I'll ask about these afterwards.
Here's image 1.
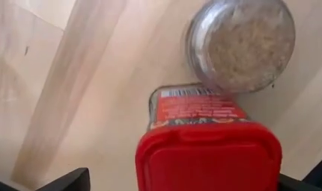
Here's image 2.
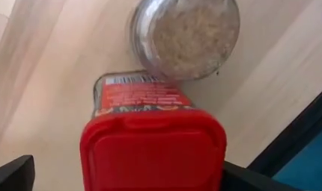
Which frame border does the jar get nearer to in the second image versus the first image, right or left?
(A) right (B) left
B
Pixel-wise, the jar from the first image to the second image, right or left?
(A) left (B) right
A
